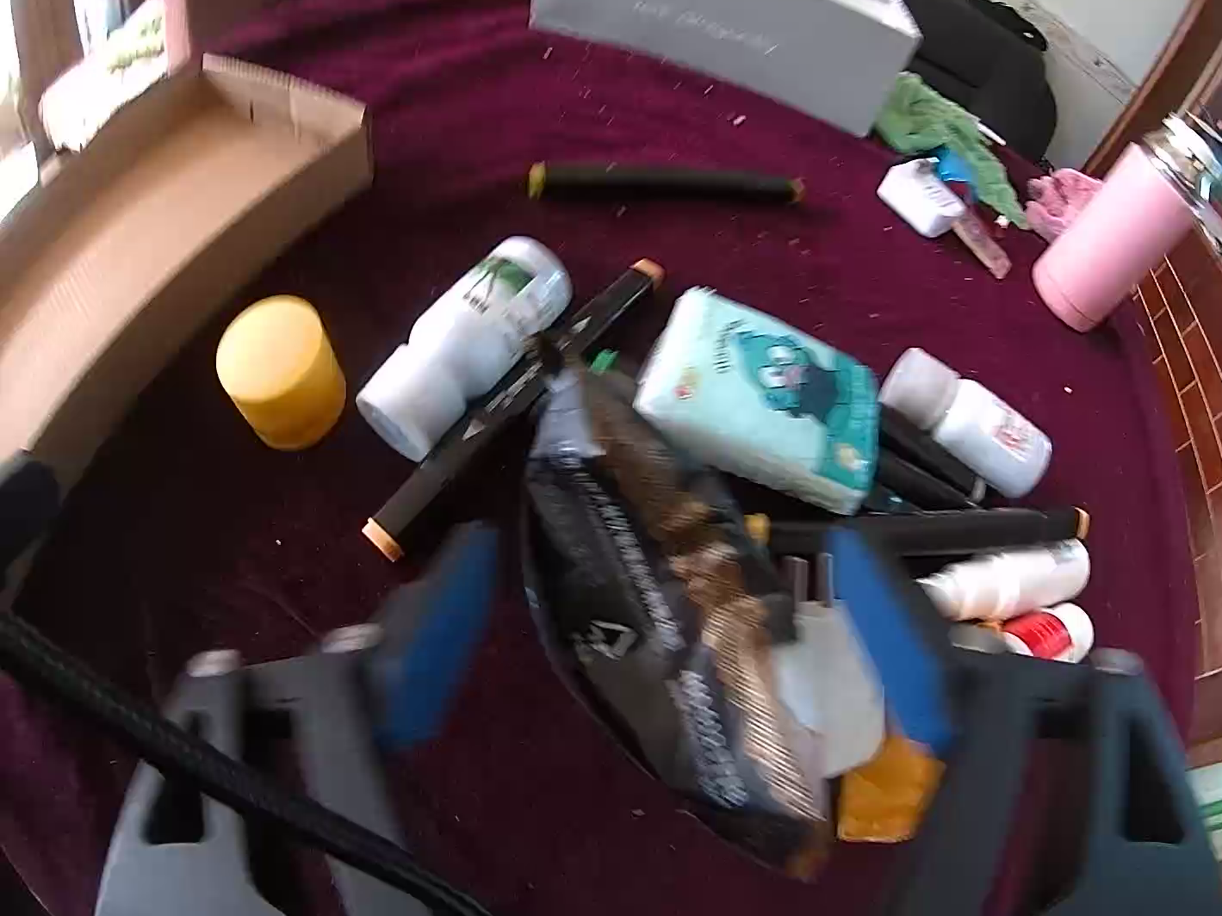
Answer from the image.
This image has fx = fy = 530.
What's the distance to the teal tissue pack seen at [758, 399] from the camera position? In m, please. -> 0.161 meters.
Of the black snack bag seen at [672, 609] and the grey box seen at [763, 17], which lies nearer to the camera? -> The black snack bag.
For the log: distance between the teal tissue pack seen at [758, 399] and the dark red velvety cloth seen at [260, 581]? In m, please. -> 0.168 meters.
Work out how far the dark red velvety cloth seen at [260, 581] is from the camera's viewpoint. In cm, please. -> 12.1 centimeters.
